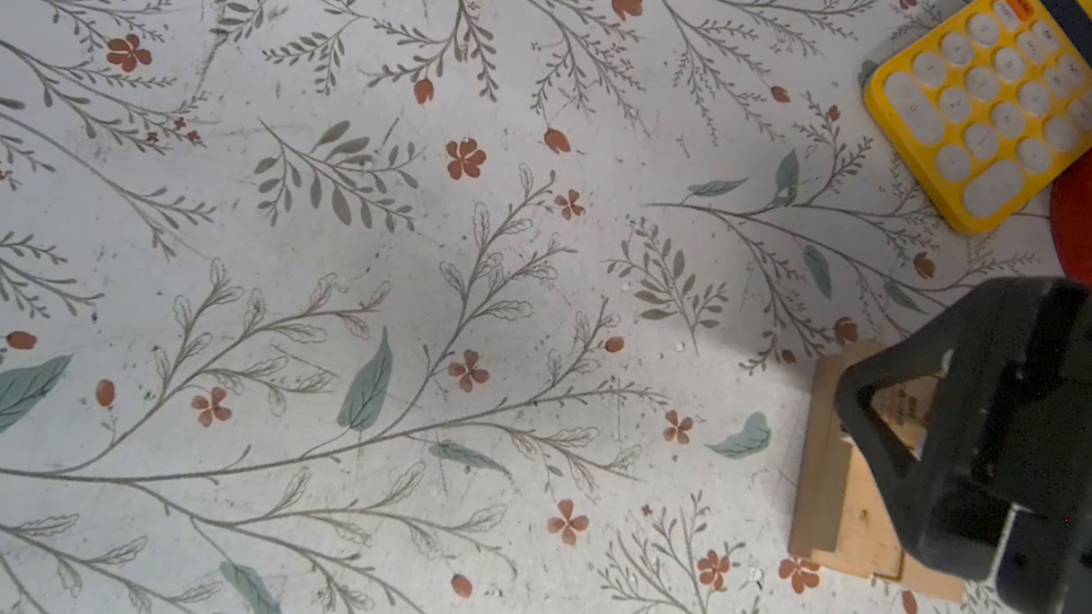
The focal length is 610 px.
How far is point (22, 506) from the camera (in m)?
0.19
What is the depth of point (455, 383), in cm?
22.3
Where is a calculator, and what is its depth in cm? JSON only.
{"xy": [1002, 96], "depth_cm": 28.9}
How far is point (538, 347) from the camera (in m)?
0.23
